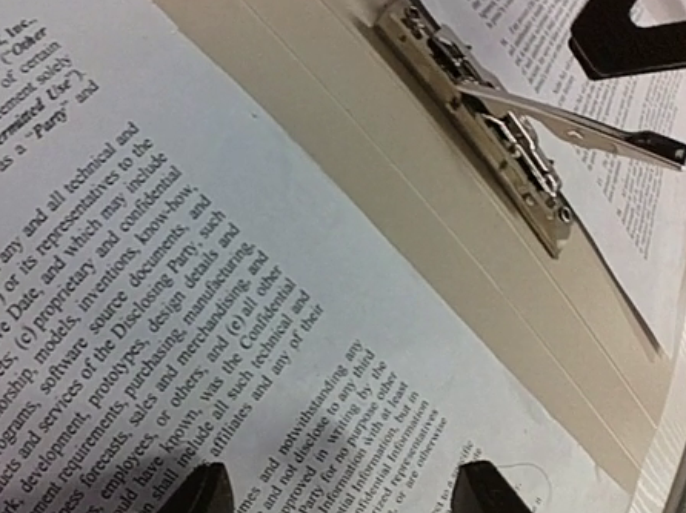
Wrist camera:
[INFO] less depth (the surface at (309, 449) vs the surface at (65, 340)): surface at (65, 340)
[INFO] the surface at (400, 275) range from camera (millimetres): 135
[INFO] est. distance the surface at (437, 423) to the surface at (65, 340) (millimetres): 94
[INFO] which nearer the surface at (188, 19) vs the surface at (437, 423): surface at (188, 19)
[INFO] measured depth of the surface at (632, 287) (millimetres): 200
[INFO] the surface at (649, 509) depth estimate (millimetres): 192
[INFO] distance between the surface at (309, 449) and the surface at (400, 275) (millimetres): 49
